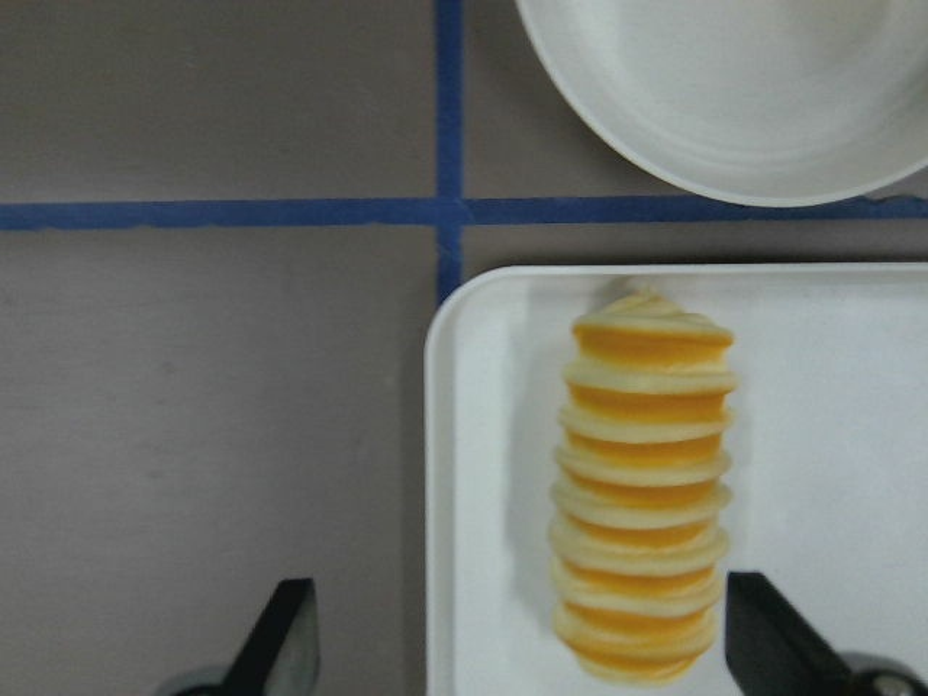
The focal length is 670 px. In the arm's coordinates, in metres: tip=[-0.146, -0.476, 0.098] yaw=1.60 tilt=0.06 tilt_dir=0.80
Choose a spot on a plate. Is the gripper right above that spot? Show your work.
Plate: pixel (827, 442)
Spot straight below the gripper: (488, 460)
Error right in the picture ≈ 0.134 m
Error up in the picture ≈ 0.002 m
Picture right, in the arm's axes = (cos(yaw), sin(yaw)) = (cos(1.60), sin(1.60)) = (-0.029, 1.000)
Picture up, in the arm's axes = (-sin(yaw), cos(yaw)) = (-1.000, -0.029)
Move = error right · picture right + error up · picture up = 0.134 · (-0.029, 1.000) + 0.002 · (-1.000, -0.029) = (-0.006, 0.134) m
Goal = tip + move = (-0.146, -0.476) + (-0.006, 0.134) = (-0.152, -0.342) m
Distance to move = √((-0.006)² + 0.134²) = 0.134 m
Lined up (within 0.02 m)? 0.134 ≥ 0.02, so no
